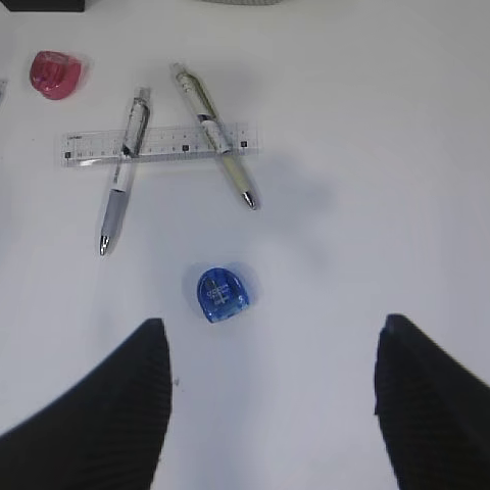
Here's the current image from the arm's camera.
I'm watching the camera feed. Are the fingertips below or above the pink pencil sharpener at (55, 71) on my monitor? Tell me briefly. The fingertips appear below the pink pencil sharpener at (55, 71) in the 2D image.
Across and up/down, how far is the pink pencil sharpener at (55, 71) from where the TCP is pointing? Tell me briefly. About 17.7 cm to the left and 1.4 cm up.
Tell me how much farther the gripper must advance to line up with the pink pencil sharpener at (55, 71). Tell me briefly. The pink pencil sharpener at (55, 71): 35.6 cm.
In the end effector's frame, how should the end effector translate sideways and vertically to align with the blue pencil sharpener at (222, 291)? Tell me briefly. It's 3.3 cm to the left and 13.7 cm down.
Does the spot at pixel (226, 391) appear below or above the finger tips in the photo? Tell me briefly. The spot at pixel (226, 391) appears below the finger tips in the photo.
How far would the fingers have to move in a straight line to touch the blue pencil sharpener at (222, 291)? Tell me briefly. Estimated at 27.6 cm.
